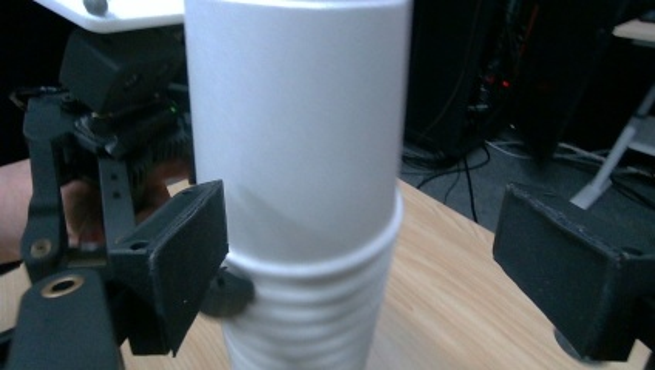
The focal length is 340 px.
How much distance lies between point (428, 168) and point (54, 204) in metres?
1.777

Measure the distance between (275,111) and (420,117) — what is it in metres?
1.746

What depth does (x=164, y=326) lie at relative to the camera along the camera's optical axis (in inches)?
2.46

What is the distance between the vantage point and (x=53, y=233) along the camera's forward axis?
0.110m

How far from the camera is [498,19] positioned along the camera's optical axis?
1.809m

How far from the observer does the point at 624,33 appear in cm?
102.7

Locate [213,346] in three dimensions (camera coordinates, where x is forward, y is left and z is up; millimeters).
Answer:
(343, 116, -166)

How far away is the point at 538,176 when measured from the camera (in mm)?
1725

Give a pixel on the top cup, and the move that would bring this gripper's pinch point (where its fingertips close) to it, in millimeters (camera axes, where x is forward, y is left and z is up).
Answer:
(298,130), offset (-10, 17, 23)

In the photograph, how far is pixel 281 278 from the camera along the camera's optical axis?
12.6 centimetres

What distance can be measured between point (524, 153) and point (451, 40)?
33.88 inches

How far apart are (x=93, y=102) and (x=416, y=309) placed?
0.361 metres

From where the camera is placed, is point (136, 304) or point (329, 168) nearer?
point (136, 304)

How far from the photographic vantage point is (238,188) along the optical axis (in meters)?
0.114

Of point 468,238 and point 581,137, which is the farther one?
point 581,137

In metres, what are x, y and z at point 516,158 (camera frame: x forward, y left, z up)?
(1.872, -1.063, 0.150)

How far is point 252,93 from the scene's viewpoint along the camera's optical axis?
10.0cm

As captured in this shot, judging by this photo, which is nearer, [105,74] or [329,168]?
[329,168]
